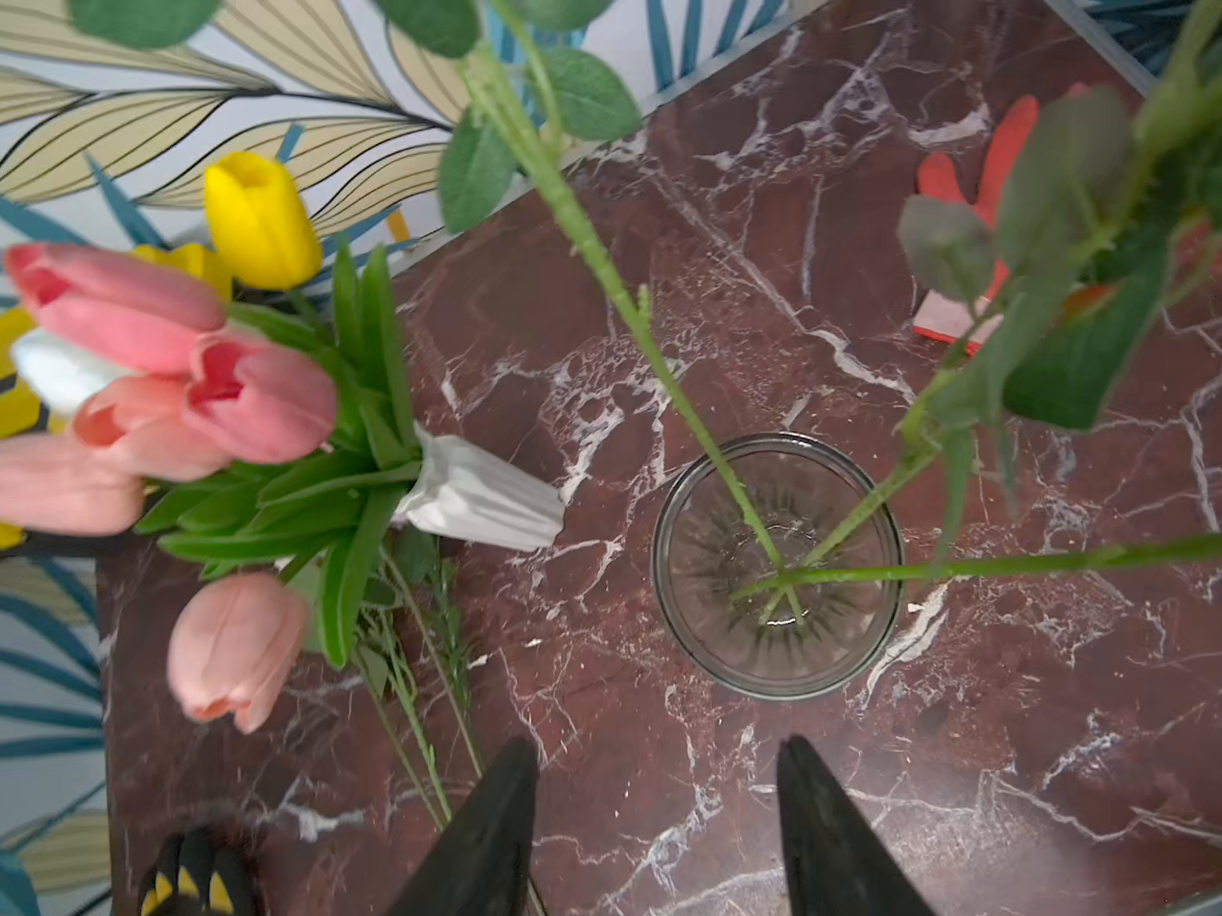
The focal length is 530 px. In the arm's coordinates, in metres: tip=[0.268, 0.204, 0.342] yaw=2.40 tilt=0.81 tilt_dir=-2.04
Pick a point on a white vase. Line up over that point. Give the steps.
White vase: at (474, 497)
Going straight down, the gripper lands at: (777, 673)
Offset right in the image ≈ -0.170 m
Offset up in the image ≈ 0.100 m
Image right, in the arm's axes = (cos(yaw), sin(yaw)) = (cos(2.40), sin(2.40)) = (-0.737, 0.675)
Image up, in the arm's axes = (-sin(yaw), cos(yaw)) = (-0.675, -0.737)
Move = offset right × image right + offset up × image up = -0.170 × (-0.737, 0.675) + 0.100 × (-0.675, -0.737) = (0.058, -0.188) m
Target = tip + move = (0.268, 0.204) + (0.058, -0.188) = (0.326, 0.016) m
Length of the move = √(0.058² + (-0.188)²) = 0.197 m
Lined up already (within 0.02 m)? 0.197 ≥ 0.02, so no
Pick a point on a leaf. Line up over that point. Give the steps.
Leaf: at (600, 112)
Going straight down, the gripper lands at: (777, 673)
Offset right in the image ≈ -0.017 m
Offset up in the image ≈ 0.150 m
Image right, in the arm's axes = (cos(yaw), sin(yaw)) = (cos(2.40), sin(2.40)) = (-0.737, 0.675)
Image up, in the arm's axes = (-sin(yaw), cos(yaw)) = (-0.675, -0.737)
Move = offset right × image right + offset up × image up = -0.017 × (-0.737, 0.675) + 0.150 × (-0.675, -0.737) = (-0.089, -0.122) m
Target = tip + move = (0.268, 0.204) + (-0.089, -0.122) = (0.179, 0.082) m
Length of the move = √((-0.089)² + (-0.122)²) = 0.151 m
Lined up already (within 0.02 m)? 0.151 ≥ 0.02, so no
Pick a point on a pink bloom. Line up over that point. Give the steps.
Pink bloom: at (234, 644)
Going straight down, the gripper lands at: (777, 673)
Offset right in the image ≈ -0.145 m
Offset up in the image ≈ 0.018 m
Image right, in the arm's axes = (cos(yaw), sin(yaw)) = (cos(2.40), sin(2.40)) = (-0.737, 0.675)
Image up, in the arm's axes = (-sin(yaw), cos(yaw)) = (-0.675, -0.737)
Move = offset right × image right + offset up × image up = -0.145 × (-0.737, 0.675) + 0.018 × (-0.675, -0.737) = (0.095, -0.111) m
Target = tip + move = (0.268, 0.204) + (0.095, -0.111) = (0.363, 0.093) m
Length of the move = √(0.095² + (-0.111)²) = 0.146 m
Lined up already (within 0.02 m)? 0.146 ≥ 0.02, so no
